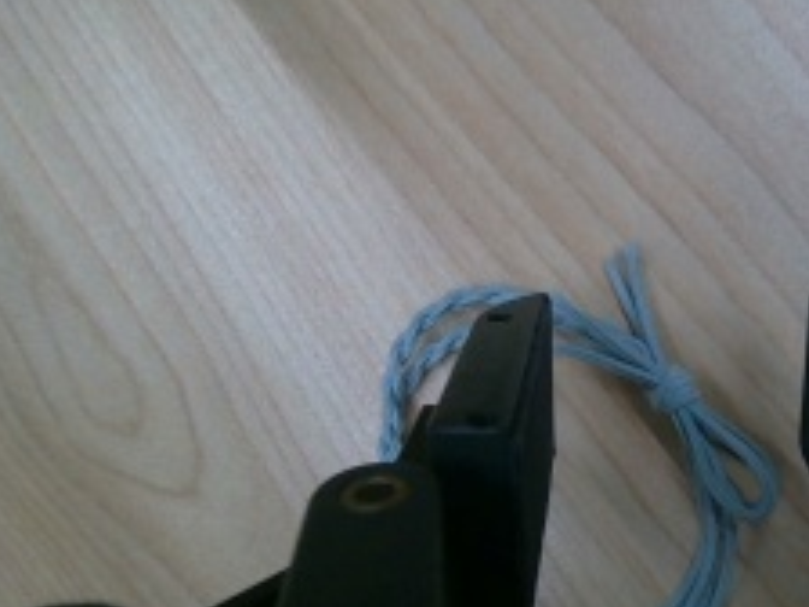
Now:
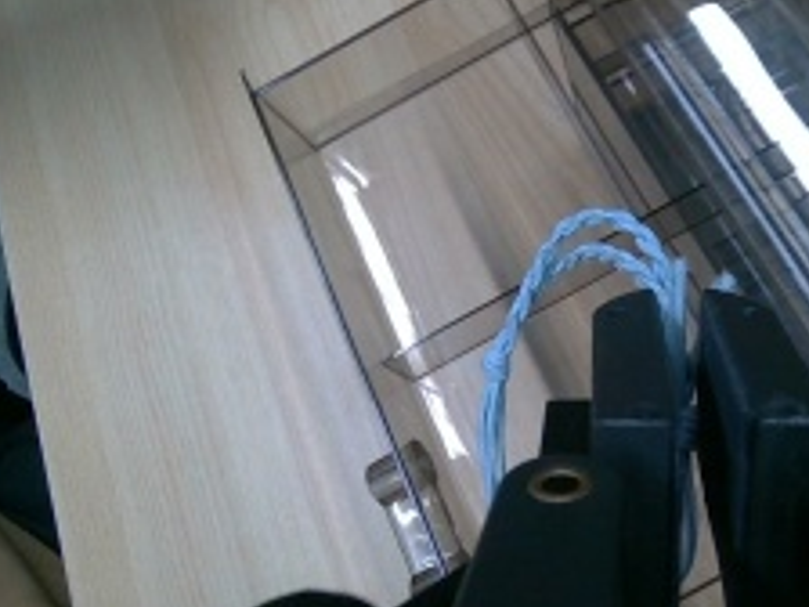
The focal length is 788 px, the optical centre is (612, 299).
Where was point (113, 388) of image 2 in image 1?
out of view
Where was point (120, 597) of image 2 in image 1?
out of view
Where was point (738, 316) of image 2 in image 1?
on the gripper
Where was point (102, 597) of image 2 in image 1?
out of view
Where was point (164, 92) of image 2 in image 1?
out of view
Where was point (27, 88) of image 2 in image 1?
out of view
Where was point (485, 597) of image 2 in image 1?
on the gripper
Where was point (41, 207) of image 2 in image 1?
out of view
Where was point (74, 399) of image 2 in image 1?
out of view
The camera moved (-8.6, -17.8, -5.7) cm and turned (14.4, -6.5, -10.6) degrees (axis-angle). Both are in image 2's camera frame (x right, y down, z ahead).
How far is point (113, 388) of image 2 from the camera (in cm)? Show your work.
Same point in image 1: out of view, so can't triangulate
Depth by eye ≈ 27.2 cm
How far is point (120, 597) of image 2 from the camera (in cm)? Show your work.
Same point in image 1: out of view, so can't triangulate
Depth by eye ≈ 24.7 cm
